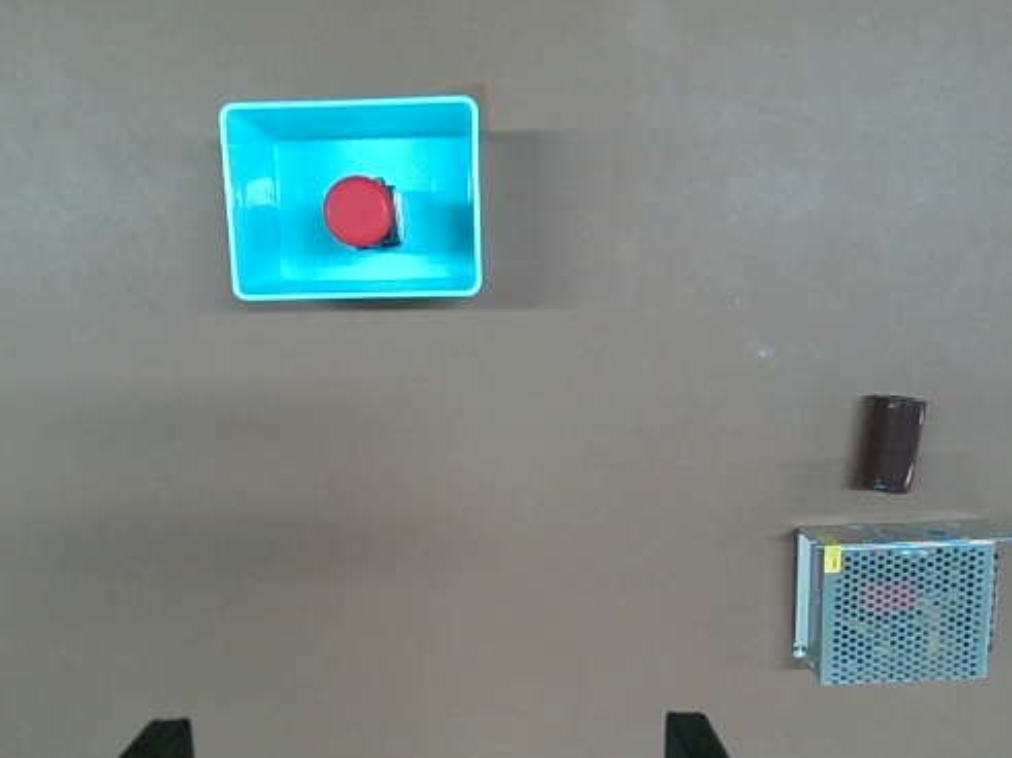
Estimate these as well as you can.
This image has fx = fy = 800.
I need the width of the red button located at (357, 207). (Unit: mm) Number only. 37
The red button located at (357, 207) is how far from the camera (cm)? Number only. 44.0
